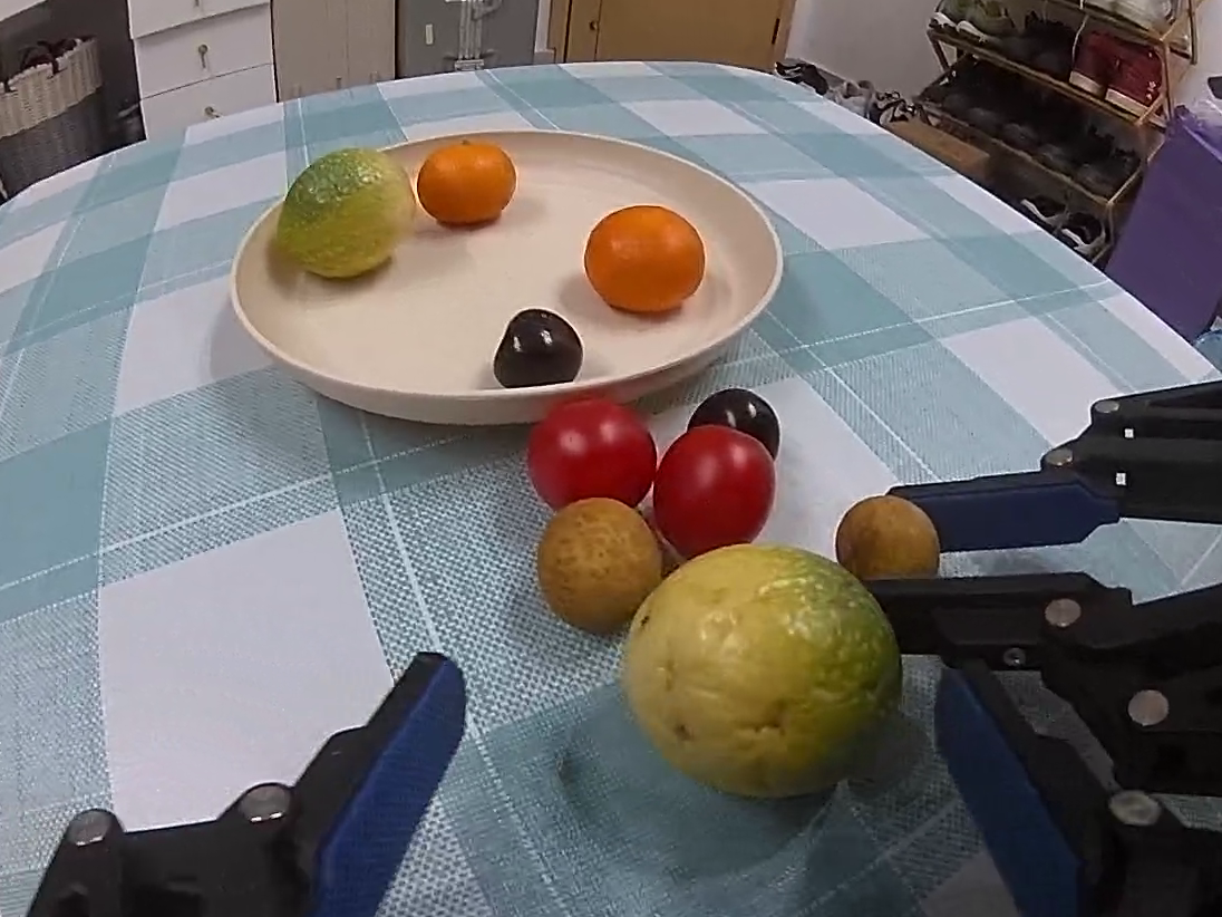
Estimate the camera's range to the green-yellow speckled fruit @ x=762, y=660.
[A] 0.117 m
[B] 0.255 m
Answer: A
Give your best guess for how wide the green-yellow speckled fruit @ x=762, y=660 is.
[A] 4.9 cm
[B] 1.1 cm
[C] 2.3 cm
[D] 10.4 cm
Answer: A
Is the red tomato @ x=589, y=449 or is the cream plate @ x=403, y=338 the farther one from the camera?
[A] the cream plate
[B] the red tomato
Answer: A
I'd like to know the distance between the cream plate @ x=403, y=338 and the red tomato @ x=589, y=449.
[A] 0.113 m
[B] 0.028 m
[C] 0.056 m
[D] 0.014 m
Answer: A
